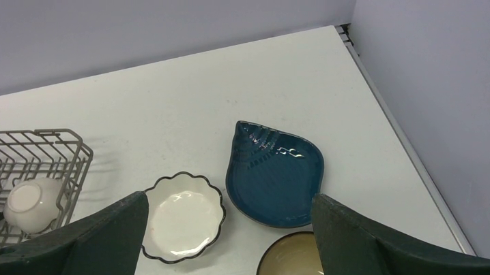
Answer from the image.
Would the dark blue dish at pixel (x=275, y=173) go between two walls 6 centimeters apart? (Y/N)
N
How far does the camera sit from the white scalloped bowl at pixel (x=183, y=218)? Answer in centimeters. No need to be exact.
47 centimeters
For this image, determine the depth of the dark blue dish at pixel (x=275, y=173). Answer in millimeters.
482 millimeters
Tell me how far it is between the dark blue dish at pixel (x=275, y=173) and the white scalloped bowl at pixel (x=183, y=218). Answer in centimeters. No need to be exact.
16 centimeters
